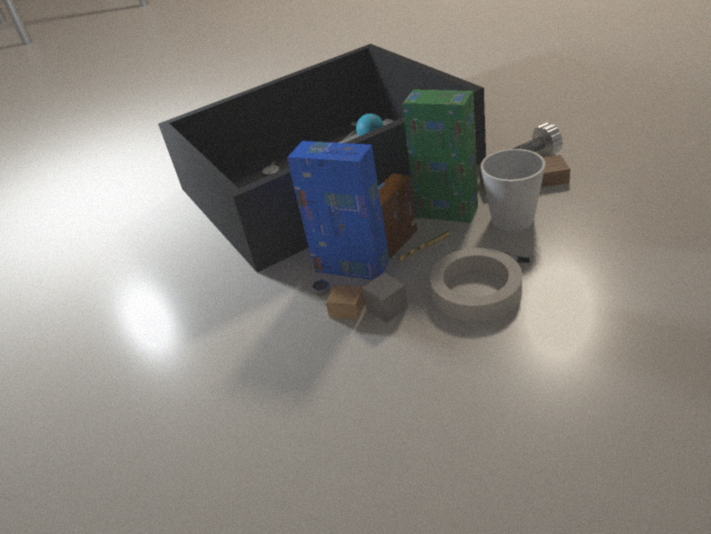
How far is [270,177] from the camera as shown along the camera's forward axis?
81.7 centimetres

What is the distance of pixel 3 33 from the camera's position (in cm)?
208.6

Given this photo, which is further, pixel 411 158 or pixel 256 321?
pixel 411 158

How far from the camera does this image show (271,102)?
1.079 m

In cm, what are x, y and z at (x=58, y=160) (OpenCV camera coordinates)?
(-57.3, -20.5, 124.7)

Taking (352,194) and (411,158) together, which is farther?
(411,158)

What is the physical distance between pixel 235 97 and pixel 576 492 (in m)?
0.776

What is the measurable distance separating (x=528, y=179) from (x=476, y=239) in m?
0.106

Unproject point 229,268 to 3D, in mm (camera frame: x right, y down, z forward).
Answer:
(-172, 2, 883)

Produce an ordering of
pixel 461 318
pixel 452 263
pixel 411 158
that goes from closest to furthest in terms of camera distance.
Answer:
1. pixel 461 318
2. pixel 452 263
3. pixel 411 158

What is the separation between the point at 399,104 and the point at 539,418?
0.671 metres

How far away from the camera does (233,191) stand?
803 mm

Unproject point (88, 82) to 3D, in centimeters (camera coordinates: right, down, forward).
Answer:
(-65.3, -45.1, 158.2)

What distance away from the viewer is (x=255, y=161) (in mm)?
1112

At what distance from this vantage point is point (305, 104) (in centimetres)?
111.5

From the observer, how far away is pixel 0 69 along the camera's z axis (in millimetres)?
1776

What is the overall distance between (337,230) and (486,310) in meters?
0.202

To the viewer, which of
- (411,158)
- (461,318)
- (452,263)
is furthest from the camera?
(411,158)

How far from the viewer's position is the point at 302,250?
890mm

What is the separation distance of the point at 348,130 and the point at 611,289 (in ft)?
1.902

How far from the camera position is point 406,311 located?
2.496ft

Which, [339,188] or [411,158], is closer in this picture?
[339,188]

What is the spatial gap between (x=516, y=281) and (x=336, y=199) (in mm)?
227
